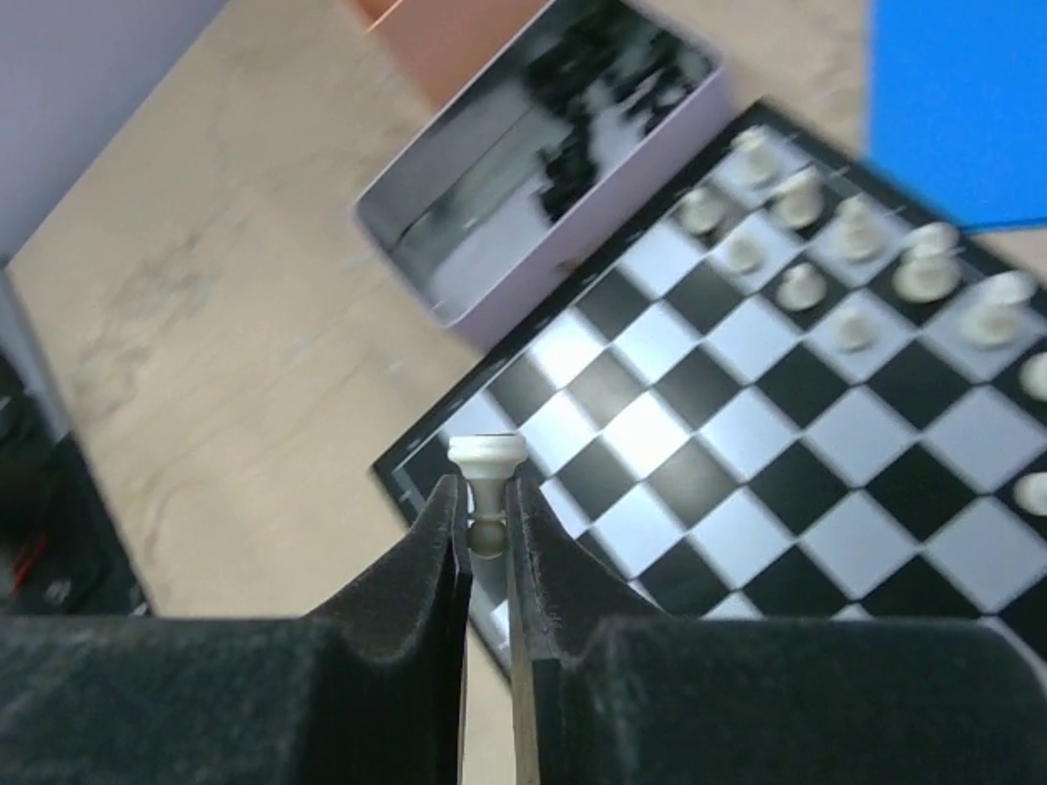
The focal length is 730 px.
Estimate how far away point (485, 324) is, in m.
0.376
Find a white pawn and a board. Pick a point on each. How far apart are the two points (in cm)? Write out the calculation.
White pawn: at (486, 455), depth ≈ 14.0 cm
Board: at (794, 438), depth ≈ 31.1 cm
Difference across the image ≈ 13.0 cm
Depth difference = 31.1 − 14.0 = 17.1 cm
Distance = √(difference across the image² + depth difference²) = √(13.0² + 17.1²) = 21.5 cm
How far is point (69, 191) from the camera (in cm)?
65.1
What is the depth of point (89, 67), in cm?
62.0
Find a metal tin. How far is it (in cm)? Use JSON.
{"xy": [434, 268], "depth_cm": 44.0}
